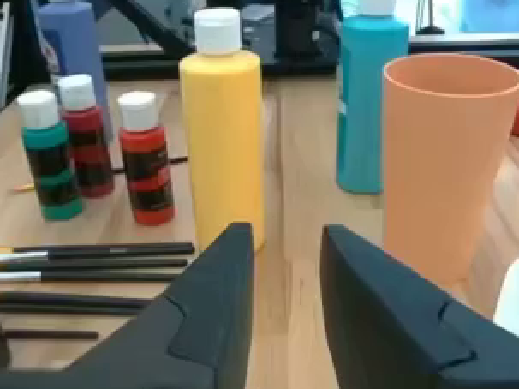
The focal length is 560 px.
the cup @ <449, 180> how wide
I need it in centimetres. Best guess: 6.4 cm.
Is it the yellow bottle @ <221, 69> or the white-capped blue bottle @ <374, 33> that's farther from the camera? My answer is the white-capped blue bottle.
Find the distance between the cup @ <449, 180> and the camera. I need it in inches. About 12.4 in.
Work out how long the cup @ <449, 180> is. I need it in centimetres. I'd put the cup @ <449, 180> at 14.4 cm.
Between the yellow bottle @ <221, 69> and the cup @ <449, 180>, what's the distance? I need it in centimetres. roughly 14.4 cm
